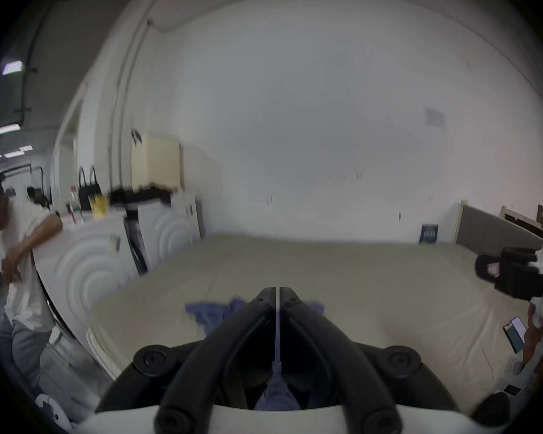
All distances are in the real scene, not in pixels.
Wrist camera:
How far is it from the spot at pixel <261, 107> over to the spot at pixel <303, 75>? Somewhere around 40.3 centimeters.
the spot at pixel <217, 296> vs the spot at pixel <261, 107>, which is further away The spot at pixel <261, 107> sits farther back.
what's the real distance the spot at pixel <295, 175> to the spot at pixel <163, 279> About 103.0 centimeters.
From this vantage point, how far off is the spot at pixel <414, 205>? It's about 99.0 centimeters away.
Which is farther away in this picture, the spot at pixel <163, 279> or the spot at pixel <295, 175>? The spot at pixel <295, 175> is more distant.
